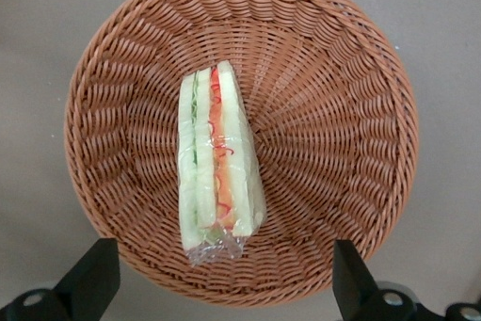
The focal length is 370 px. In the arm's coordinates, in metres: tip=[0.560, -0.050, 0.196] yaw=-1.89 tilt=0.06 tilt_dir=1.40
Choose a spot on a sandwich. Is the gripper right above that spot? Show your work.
Sandwich: at (218, 161)
Going straight down, the gripper lands at: (244, 181)
Error right in the picture: about -0.019 m
Error up in the picture: about 0.013 m
Picture right, in the arm's axes = (cos(yaw), sin(yaw)) = (cos(-1.89), sin(-1.89)) = (-0.314, -0.949)
Picture up, in the arm's axes = (-sin(yaw), cos(yaw)) = (0.949, -0.314)
Move = error right * picture right + error up * picture up = -0.019 * (-0.314, -0.949) + 0.013 * (0.949, -0.314) = (0.018, 0.014) m
Target = tip + move = (0.560, -0.050) + (0.018, 0.014) = (0.578, -0.036) m
Distance to move = sqrt(0.018^2 + 0.014^2) = 0.023 m
Lined up (within 0.02 m)? 0.023 >= 0.02, so no
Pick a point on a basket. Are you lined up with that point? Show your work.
Basket: at (347, 95)
Going straight down, the gripper lands at: (244, 181)
Error right in the picture: about 0.087 m
Error up in the picture: about 0.050 m
Picture right, in the arm's axes = (cos(yaw), sin(yaw)) = (cos(-1.89), sin(-1.89)) = (-0.314, -0.949)
Picture up, in the arm's axes = (-sin(yaw), cos(yaw)) = (0.949, -0.314)
Move = error right * picture right + error up * picture up = 0.087 * (-0.314, -0.949) + 0.050 * (0.949, -0.314) = (0.020, -0.098) m
Target = tip + move = (0.560, -0.050) + (0.020, -0.098) = (0.580, -0.148) m
Distance to move = sqrt(0.020^2 + (-0.098)^2) = 0.100 m
Lined up (within 0.02 m)? 0.100 >= 0.02, so no
